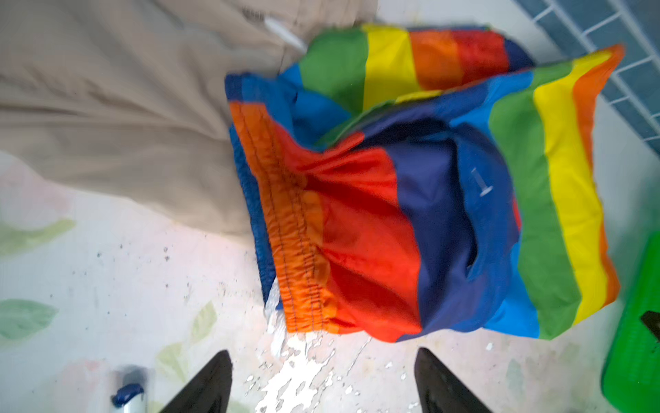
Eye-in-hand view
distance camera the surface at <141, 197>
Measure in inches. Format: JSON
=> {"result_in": 6.5}
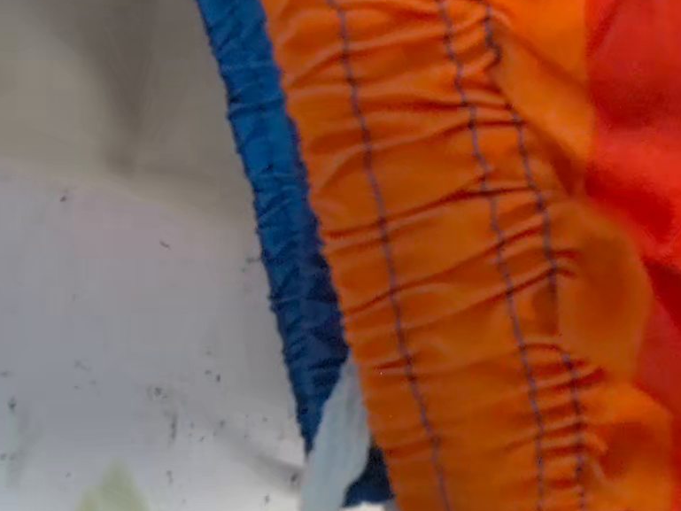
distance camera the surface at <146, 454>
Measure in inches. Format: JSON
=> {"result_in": 5.3}
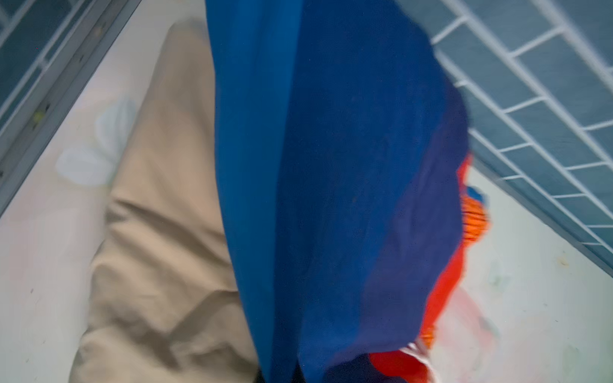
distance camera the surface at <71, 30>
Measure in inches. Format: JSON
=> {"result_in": 9.6}
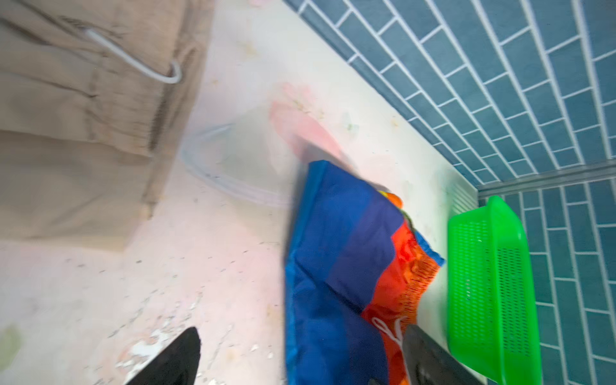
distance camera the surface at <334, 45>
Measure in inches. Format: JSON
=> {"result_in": 15.9}
